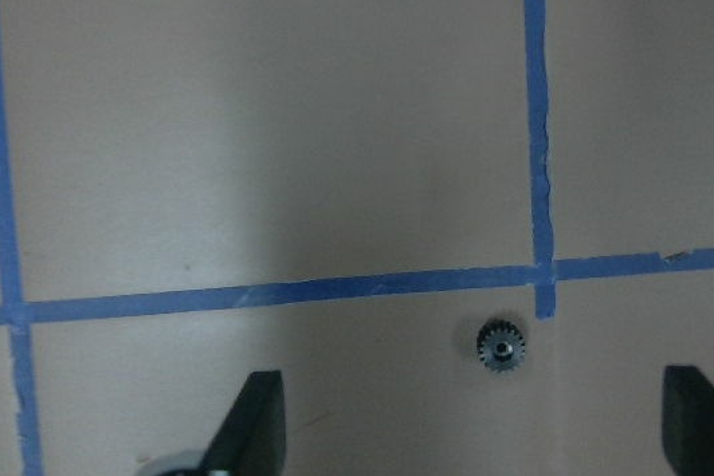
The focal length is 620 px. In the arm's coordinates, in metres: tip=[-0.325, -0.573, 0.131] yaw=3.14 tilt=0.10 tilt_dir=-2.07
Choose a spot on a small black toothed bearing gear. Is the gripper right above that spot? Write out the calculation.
Small black toothed bearing gear: pixel (499, 339)
Going straight down, the gripper lands at: (436, 275)
Error right in the picture ≈ 0.027 m
Error up in the picture ≈ -0.029 m
Picture right, in the arm's axes = (cos(yaw), sin(yaw)) = (cos(3.14), sin(3.14)) = (-1.000, 0.002)
Picture up, in the arm's axes = (-sin(yaw), cos(yaw)) = (-0.002, -1.000)
Move = error right · picture right + error up · picture up = 0.027 · (-1.000, 0.002) + (-0.029) · (-0.002, -1.000) = (-0.027, 0.029) m
Target = tip + move = (-0.325, -0.573) + (-0.027, 0.029) = (-0.352, -0.544) m
Distance to move = √((-0.027)² + 0.029²) = 0.040 m
Lined up (within 0.02 m)? 0.040 ≥ 0.02, so no
